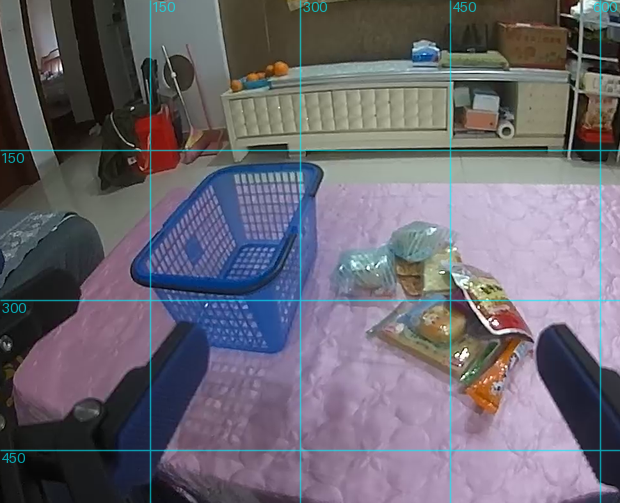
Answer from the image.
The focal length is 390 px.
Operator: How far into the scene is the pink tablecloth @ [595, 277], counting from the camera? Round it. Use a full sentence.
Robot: The pink tablecloth @ [595, 277] appears at a camera distance of 41cm.
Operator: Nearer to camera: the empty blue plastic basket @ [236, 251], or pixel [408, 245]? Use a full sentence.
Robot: Between the empty blue plastic basket @ [236, 251] and pixel [408, 245], the one more in the foreground is pixel [408, 245].
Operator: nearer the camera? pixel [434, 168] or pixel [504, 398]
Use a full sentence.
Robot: Depth-wise, of pixel [434, 168] and pixel [504, 398], the nearer is pixel [504, 398].
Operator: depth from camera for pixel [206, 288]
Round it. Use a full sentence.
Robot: In camera coordinates, pixel [206, 288] has a depth of 33cm.
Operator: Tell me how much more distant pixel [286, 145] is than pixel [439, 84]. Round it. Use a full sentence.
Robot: Along the viewing axis, pixel [286, 145] lies beyond pixel [439, 84] by 45cm.
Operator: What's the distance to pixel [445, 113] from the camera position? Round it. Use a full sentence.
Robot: From where the picture was taken, pixel [445, 113] is about 158cm away.
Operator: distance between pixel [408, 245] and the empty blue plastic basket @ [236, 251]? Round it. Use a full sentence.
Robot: The distance separating pixel [408, 245] and the empty blue plastic basket @ [236, 251] is roughly 24cm.
